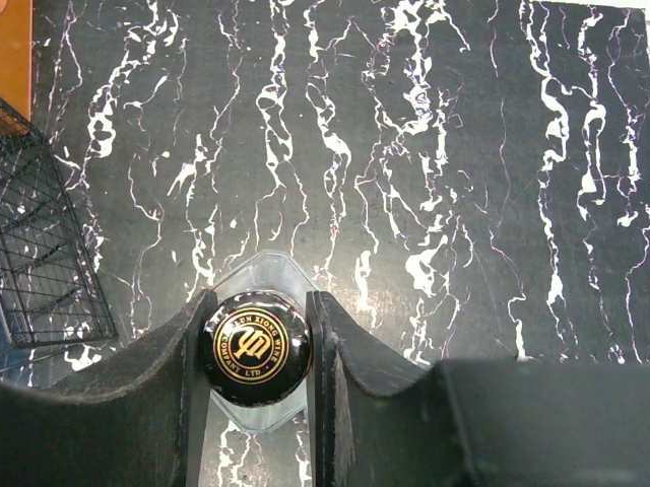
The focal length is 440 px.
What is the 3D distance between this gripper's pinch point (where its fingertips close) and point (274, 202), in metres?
0.26

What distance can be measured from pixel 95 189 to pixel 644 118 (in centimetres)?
53.6

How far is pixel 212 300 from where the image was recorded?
0.14 meters

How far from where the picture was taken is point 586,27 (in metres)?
0.48

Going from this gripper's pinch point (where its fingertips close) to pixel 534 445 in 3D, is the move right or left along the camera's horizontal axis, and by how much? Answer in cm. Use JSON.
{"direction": "right", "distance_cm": 3.5}

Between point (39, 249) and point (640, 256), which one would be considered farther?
point (640, 256)

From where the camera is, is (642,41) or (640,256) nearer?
(640,256)

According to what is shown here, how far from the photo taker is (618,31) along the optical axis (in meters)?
0.48

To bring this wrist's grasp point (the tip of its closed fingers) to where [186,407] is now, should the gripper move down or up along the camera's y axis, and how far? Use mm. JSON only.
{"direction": "down", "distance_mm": 19}

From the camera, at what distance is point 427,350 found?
39.3cm

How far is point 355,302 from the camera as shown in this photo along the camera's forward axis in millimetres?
393

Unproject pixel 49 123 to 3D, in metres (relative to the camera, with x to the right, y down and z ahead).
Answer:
(-0.255, -0.111, 0.385)

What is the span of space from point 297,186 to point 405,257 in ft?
0.39

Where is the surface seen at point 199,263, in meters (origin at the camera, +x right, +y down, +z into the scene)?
(-0.111, 0.018, 0.381)

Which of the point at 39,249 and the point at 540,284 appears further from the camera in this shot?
the point at 540,284

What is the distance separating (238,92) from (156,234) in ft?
0.51

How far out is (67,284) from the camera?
362mm

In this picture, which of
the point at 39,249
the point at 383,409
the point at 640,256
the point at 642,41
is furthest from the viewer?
the point at 642,41

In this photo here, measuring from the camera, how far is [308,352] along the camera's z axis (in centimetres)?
12.0

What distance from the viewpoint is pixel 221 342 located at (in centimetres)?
11.4

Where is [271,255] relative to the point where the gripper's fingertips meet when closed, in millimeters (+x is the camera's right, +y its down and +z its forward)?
(-27, -9, 241)

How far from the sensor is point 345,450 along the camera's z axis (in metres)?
0.07

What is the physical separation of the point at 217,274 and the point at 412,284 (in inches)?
6.85

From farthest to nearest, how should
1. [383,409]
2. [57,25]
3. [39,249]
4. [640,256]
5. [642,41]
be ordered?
[642,41]
[640,256]
[57,25]
[39,249]
[383,409]

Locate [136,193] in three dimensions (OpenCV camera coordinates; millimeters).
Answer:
(-170, -45, 384)

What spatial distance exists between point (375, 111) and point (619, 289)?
280 mm

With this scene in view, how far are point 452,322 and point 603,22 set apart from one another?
1.164 ft
